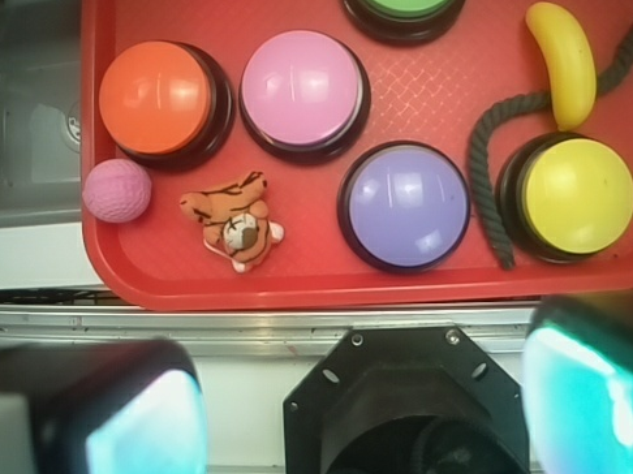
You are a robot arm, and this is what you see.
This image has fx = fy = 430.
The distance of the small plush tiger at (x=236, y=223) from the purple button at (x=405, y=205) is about 10.4 cm.
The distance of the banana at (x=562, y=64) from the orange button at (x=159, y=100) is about 24.8 cm.
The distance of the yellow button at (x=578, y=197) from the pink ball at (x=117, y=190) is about 28.4 cm.
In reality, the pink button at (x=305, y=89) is 7.7 cm wide.
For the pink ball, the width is 4.1 cm.
